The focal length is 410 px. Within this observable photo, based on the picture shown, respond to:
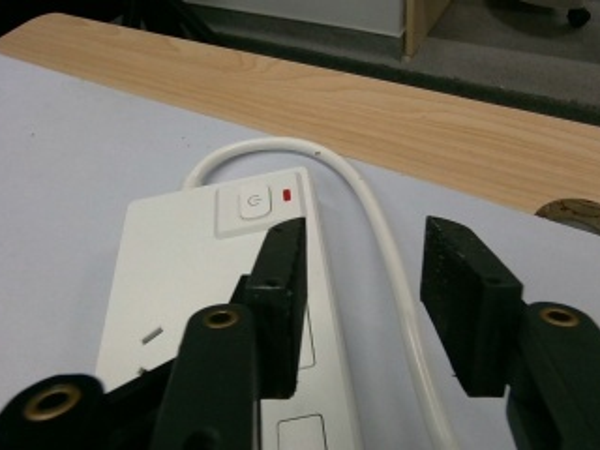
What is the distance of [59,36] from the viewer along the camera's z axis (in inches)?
16.67

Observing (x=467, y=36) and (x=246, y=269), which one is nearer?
(x=246, y=269)

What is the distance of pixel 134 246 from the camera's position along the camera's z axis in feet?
0.576

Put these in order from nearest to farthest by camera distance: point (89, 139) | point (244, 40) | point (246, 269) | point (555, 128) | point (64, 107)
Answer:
point (246, 269)
point (555, 128)
point (89, 139)
point (64, 107)
point (244, 40)

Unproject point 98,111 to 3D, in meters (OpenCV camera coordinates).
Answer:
(-0.137, -0.078, 0.290)

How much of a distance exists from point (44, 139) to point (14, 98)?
0.235 feet

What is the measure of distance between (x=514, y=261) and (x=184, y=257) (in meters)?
0.136

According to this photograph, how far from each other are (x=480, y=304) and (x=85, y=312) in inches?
7.00

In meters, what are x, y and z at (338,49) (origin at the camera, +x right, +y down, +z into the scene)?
(0.141, -0.634, 1.463)

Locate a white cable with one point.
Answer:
(375,214)

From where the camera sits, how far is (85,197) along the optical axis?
238 mm

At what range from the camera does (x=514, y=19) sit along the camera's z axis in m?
1.385

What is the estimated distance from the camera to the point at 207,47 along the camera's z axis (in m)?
0.361

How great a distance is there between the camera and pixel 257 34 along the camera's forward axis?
5.241 ft

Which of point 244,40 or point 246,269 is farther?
point 244,40

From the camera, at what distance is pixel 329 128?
10.58 inches

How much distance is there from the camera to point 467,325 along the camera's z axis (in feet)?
0.253

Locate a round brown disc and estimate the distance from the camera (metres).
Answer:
[593,220], 0.194 metres

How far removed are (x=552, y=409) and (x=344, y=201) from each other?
15.3cm
